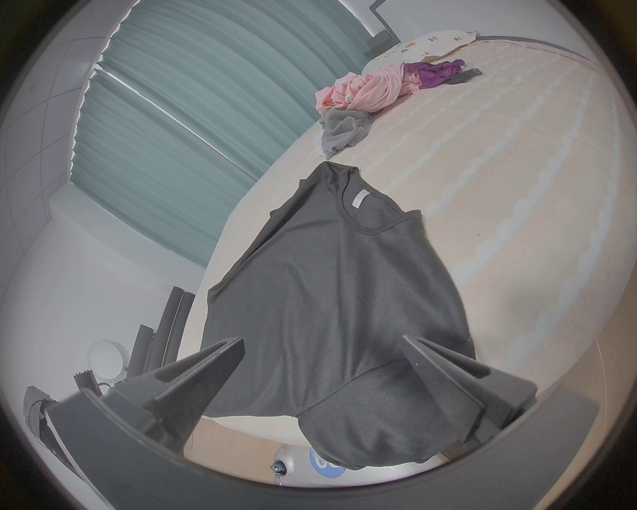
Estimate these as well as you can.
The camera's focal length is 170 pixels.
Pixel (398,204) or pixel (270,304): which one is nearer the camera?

I'd say pixel (398,204).

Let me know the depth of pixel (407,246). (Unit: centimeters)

It's 15.9 cm away.

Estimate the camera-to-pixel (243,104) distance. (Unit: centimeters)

Depth: 106.5 cm.

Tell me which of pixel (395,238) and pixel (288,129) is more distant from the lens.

Looks like pixel (288,129).

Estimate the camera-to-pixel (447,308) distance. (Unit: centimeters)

10.9 cm.

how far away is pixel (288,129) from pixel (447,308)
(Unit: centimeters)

Best guess: 166.7 cm.

